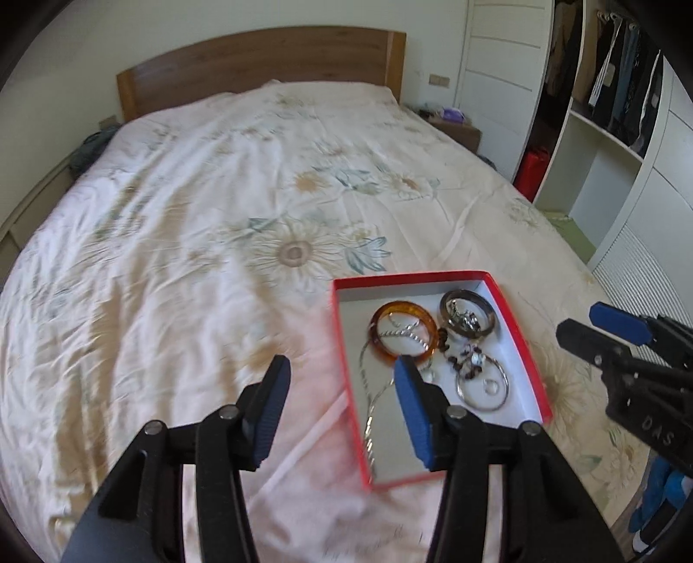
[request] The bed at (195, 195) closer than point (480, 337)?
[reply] no
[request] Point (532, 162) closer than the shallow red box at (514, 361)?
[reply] no
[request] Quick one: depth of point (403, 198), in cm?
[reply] 45.5
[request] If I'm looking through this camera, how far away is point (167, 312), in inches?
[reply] 11.3
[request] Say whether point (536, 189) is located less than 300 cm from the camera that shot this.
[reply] yes
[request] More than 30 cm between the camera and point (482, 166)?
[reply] yes
